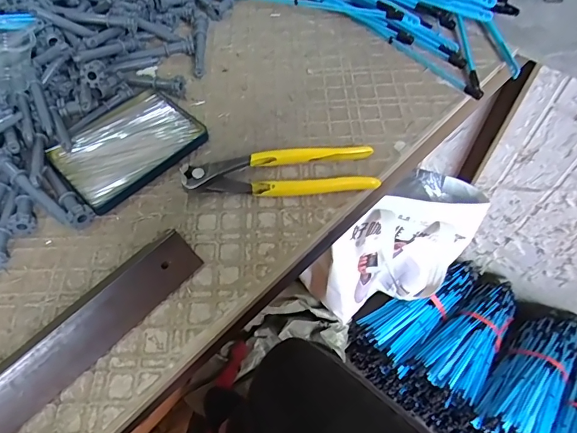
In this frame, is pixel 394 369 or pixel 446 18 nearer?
pixel 446 18

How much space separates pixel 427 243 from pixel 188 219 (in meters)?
0.549

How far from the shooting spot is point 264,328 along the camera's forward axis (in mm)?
943

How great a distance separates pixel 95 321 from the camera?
0.295 meters

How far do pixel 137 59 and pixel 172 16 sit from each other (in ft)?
0.241

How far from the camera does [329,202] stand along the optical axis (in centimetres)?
36.9

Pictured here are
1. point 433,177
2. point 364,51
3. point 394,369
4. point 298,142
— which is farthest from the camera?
point 394,369

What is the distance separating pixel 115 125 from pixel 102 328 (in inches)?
8.35

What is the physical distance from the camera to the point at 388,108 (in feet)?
1.409

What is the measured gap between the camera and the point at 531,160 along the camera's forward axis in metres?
0.771

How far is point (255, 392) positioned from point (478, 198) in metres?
0.474

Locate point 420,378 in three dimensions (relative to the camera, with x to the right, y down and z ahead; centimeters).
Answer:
(25.1, 30.9, 85.1)

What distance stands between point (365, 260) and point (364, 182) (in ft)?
1.480

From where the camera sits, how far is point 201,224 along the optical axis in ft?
1.178

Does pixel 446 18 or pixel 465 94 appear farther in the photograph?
pixel 446 18

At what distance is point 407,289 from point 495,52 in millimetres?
523

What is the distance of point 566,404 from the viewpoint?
33.32 inches

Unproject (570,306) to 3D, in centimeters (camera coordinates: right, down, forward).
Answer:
(55.5, 17.7, 90.4)

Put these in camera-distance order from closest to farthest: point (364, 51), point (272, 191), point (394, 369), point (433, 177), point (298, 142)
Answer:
point (272, 191)
point (298, 142)
point (364, 51)
point (433, 177)
point (394, 369)

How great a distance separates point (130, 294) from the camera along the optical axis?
0.308 m

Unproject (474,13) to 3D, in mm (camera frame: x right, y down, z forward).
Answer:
(200, -221, 487)

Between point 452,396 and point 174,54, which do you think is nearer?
point 174,54

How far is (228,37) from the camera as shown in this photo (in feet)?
1.649
